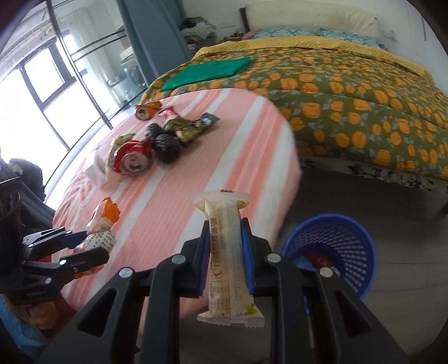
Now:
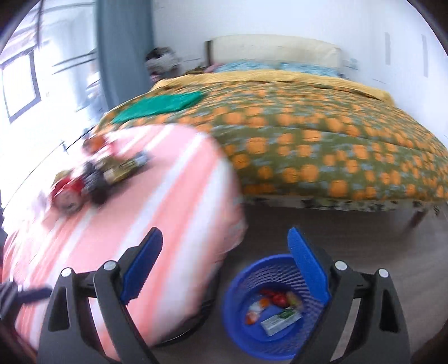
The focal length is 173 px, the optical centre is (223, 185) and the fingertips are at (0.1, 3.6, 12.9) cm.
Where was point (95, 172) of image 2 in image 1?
[163, 133]
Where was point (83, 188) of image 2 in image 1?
[151, 149]
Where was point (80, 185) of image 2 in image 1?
[149, 147]
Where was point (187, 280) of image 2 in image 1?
[270, 223]
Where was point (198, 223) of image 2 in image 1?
[273, 175]
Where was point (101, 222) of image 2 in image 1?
[175, 179]
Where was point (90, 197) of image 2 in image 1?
[158, 158]
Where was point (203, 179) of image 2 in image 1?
[272, 136]
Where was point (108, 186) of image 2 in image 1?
[180, 146]
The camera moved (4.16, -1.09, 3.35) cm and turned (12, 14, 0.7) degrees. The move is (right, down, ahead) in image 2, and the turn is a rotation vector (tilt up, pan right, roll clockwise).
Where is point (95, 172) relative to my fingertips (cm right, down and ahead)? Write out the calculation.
In image 1: (163, 133)
Lens distortion: too large to triangulate
Estimated depth ≈ 23.9 cm
Right of the camera ≈ -22.4 cm
Down from the camera ≈ -2.3 cm
From the fingertips = (right, down, depth) − fingertips = (-22.4, -2.3, 23.9) − (0.1, 3.6, 12.9) = (-22.5, -5.9, 11.0) cm
Between the fingers? no
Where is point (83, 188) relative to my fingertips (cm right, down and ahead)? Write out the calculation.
In image 1: (151, 149)
Lens distortion: too large to triangulate
Estimated depth ≈ 22.6 cm
Right of the camera ≈ -24.6 cm
Down from the camera ≈ 0.5 cm
From the fingertips = (right, down, depth) − fingertips = (-24.6, 0.5, 22.6) − (0.1, 3.6, 12.9) = (-24.7, -3.1, 9.7) cm
Between the fingers? no
